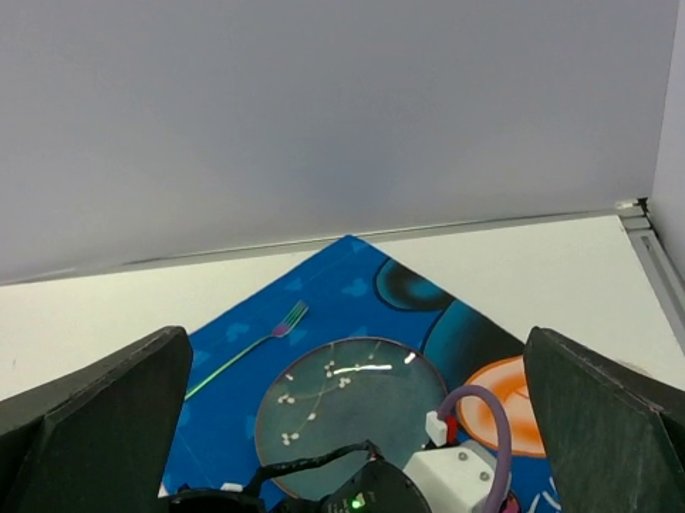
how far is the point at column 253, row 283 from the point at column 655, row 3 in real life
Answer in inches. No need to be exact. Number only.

25

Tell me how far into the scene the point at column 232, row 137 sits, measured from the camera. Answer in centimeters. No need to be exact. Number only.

82

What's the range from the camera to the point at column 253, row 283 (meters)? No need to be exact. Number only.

0.86

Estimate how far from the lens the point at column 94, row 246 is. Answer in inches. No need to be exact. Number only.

39

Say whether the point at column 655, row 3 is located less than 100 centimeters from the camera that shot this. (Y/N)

Y

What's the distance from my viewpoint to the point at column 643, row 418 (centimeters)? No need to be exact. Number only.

8

